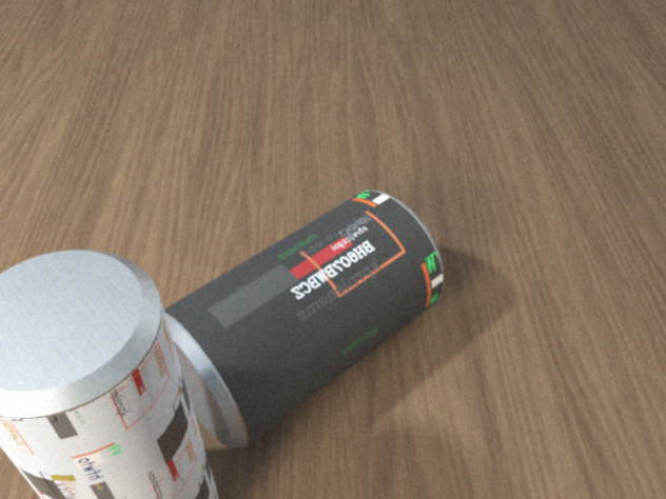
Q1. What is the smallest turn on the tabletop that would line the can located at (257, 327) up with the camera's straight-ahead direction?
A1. 48°.

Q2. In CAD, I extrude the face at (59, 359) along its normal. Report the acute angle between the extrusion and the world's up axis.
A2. 0°.

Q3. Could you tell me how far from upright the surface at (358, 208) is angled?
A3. 73°.

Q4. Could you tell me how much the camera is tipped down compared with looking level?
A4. 46°.

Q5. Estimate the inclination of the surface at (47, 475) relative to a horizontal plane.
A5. 90°.

